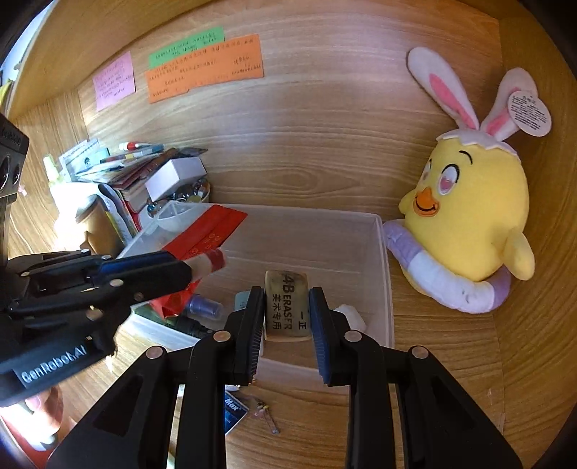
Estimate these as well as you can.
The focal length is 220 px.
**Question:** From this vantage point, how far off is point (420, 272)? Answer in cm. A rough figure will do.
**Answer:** ~15 centimetres

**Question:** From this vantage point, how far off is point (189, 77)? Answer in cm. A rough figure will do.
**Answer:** ~24 centimetres

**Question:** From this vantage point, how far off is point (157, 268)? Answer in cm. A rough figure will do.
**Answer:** ~11 centimetres

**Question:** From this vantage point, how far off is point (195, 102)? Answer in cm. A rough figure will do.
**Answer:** ~26 centimetres

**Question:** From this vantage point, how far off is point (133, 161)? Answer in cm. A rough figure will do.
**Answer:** ~26 centimetres

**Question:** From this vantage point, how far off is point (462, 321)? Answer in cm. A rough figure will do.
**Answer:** ~17 centimetres

